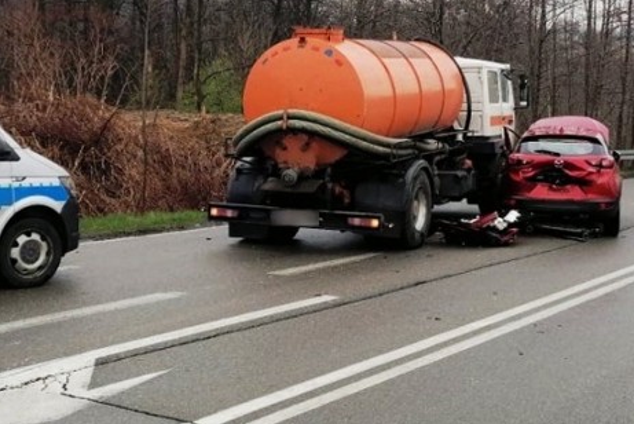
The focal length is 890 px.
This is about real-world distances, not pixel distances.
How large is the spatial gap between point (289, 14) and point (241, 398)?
1786 inches

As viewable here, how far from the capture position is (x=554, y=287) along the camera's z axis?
9.66 metres

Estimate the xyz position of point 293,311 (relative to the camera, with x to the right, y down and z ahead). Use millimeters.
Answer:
(-212, 884, 7936)

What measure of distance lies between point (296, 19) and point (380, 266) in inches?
1534

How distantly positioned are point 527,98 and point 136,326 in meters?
12.8

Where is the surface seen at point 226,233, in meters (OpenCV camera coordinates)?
(-1.37, 0.32, 13.38)

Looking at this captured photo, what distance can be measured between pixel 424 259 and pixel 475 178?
425 centimetres

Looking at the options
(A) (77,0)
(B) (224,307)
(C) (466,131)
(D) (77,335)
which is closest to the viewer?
(D) (77,335)

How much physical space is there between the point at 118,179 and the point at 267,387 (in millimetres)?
11569

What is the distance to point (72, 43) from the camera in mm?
19737

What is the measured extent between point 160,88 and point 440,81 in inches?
920

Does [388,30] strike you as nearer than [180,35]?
Yes

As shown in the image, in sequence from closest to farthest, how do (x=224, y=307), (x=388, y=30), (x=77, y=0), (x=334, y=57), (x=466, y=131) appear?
(x=224, y=307) → (x=334, y=57) → (x=466, y=131) → (x=388, y=30) → (x=77, y=0)

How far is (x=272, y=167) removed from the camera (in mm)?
12032

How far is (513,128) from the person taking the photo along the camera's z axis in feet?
57.5

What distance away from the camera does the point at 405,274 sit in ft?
33.4

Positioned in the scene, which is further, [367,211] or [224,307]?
[367,211]

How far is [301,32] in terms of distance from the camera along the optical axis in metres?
11.7

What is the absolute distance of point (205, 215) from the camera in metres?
14.9

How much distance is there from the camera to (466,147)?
49.7 feet

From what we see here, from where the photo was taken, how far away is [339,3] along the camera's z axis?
46.5 m

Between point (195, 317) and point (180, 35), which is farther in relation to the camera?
point (180, 35)

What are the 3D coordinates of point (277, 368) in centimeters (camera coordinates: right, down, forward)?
(-27, 106, 607)
